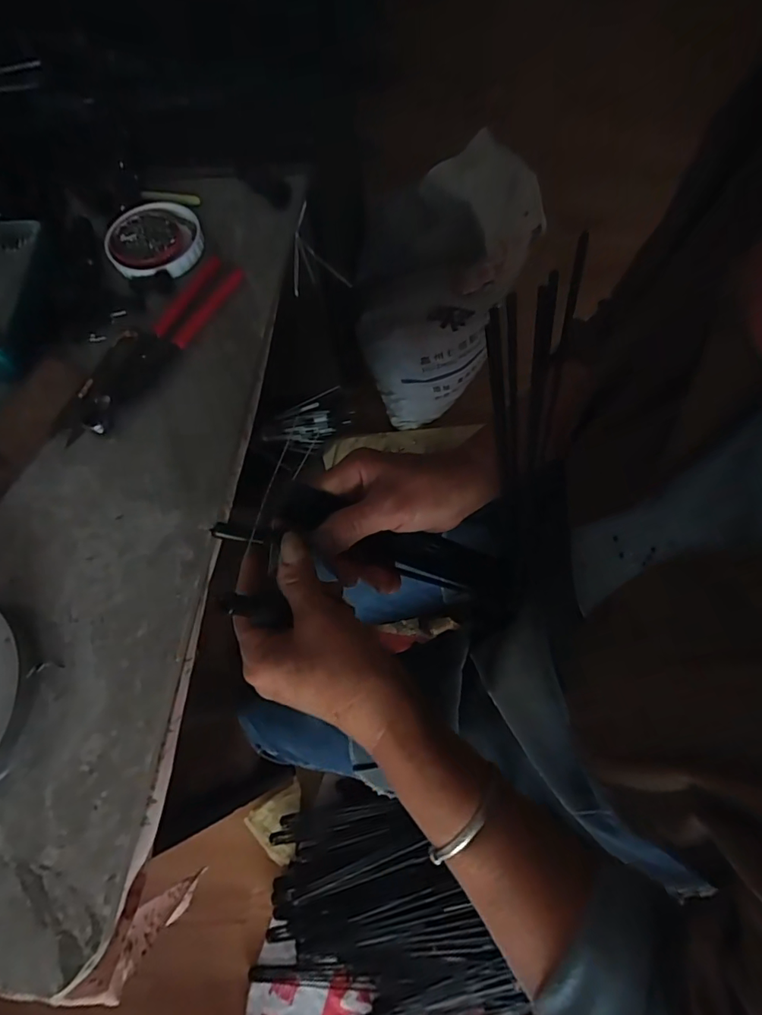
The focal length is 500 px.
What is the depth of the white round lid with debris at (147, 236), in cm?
46.9
